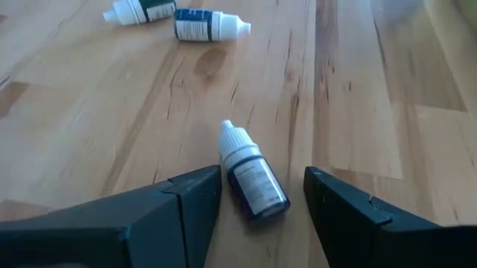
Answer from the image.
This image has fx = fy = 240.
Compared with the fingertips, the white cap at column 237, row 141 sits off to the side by 13 mm to the left.
